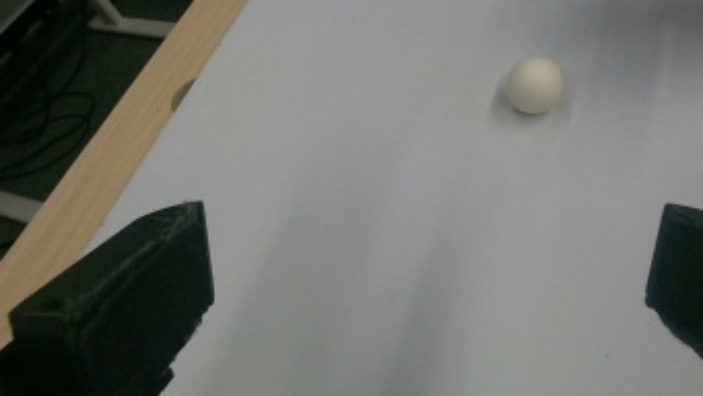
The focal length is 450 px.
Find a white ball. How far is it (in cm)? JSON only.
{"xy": [537, 81], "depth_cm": 30.7}
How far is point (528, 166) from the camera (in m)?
0.316
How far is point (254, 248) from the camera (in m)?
0.324
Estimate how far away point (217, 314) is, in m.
0.303
